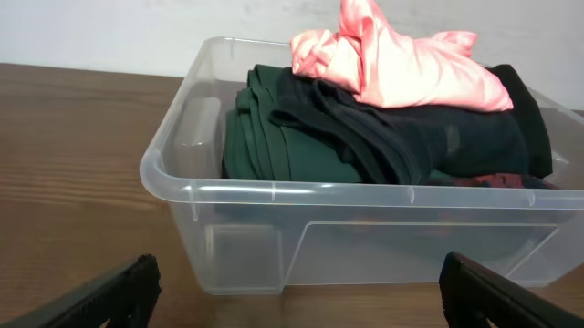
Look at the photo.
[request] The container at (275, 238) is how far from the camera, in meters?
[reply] Roughly 0.199 meters.
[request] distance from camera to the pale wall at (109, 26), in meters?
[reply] That's 0.523 meters.
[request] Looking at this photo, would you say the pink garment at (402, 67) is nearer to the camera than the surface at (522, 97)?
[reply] Yep
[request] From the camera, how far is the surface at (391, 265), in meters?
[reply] Looks like 0.245 meters.
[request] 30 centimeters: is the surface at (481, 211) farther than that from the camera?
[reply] Nope
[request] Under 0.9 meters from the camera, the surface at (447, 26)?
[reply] Yep
